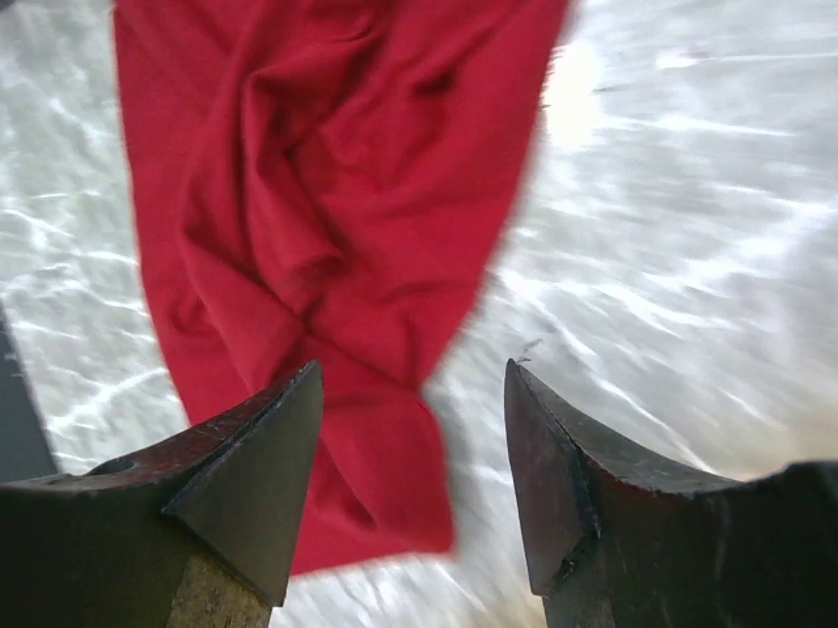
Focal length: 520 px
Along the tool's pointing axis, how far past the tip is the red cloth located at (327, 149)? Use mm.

146

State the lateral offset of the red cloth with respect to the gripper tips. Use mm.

47 left

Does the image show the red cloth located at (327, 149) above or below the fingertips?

above

